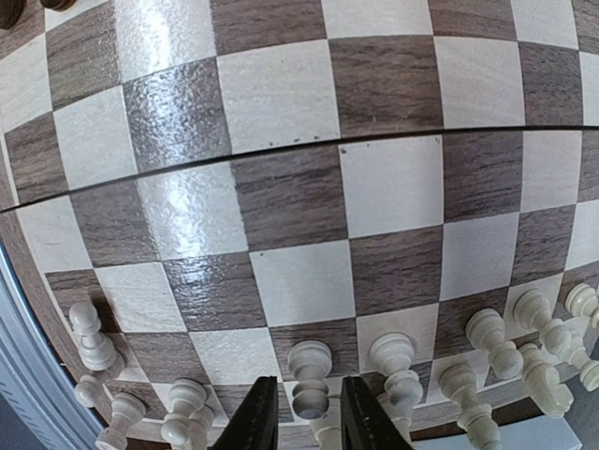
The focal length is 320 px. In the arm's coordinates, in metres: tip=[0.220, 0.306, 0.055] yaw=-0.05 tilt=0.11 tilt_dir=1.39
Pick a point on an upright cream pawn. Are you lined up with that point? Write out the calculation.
Upright cream pawn: pixel (309, 375)
Spot straight below the gripper: (309, 393)
Gap right in the picture ≈ 0.000 m
Gap up in the picture ≈ 0.003 m
Picture right, in the arm's axes = (cos(yaw), sin(yaw)) = (cos(-0.05), sin(-0.05)) = (0.999, -0.050)
Picture up, in the arm's axes = (-sin(yaw), cos(yaw)) = (0.050, 0.999)
Move = gap right × picture right + gap up × picture up = 0.000 × (0.999, -0.050) + 0.003 × (0.050, 0.999) = (0.000, 0.003) m
Target = tip + move = (0.220, 0.306) + (0.000, 0.003) = (0.220, 0.309) m
Distance to move = √(0.000² + 0.003²) = 0.003 m
Lined up (within 0.02 m)? 0.003 < 0.02, so yes
